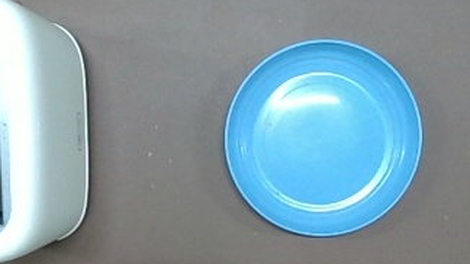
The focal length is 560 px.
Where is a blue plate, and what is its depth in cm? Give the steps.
Location: (324, 137)
Endpoints: (253, 208), (394, 67)
Size in the image = √((394 − 253)² + (208 − 67)²) = 199 px
Real size ≈ 19.7 cm
Distance = focal length × real size ÷ size in the image = 560 × 19.7 ÷ 199 = 55.4 cm
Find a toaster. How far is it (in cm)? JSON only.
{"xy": [13, 148], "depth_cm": 44.6}
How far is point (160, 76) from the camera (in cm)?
59.3
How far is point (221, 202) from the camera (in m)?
0.603
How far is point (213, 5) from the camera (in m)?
0.582
